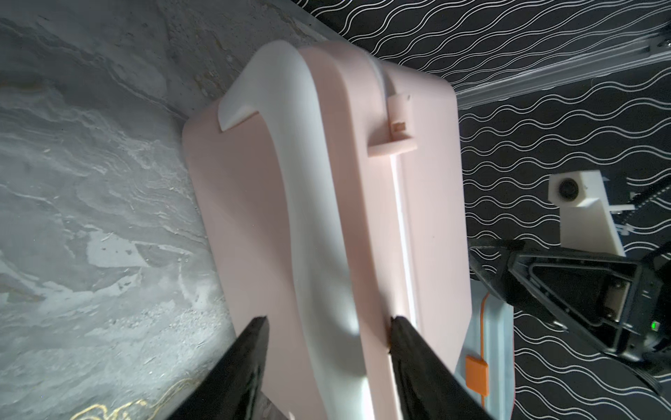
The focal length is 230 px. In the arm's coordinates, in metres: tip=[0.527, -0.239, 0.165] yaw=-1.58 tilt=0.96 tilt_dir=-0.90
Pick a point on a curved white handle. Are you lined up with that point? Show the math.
Curved white handle: at (273, 89)
Going straight down, the gripper lands at: (325, 330)
Gap right in the image ≈ -0.021 m
Gap up in the image ≈ 0.092 m
Image right, in the arm's axes = (cos(yaw), sin(yaw)) = (cos(-1.58), sin(-1.58)) = (-0.009, -1.000)
Image up, in the arm's axes = (-sin(yaw), cos(yaw)) = (1.000, -0.009)
Move = gap right × image right + gap up × image up = -0.021 × (-0.009, -1.000) + 0.092 × (1.000, -0.009) = (0.092, 0.020) m
Target = tip + move = (0.527, -0.239) + (0.092, 0.020) = (0.619, -0.219) m
Length of the move = √(0.092² + 0.020²) = 0.094 m
Lined up (within 0.02 m)? 0.094 ≥ 0.02, so no
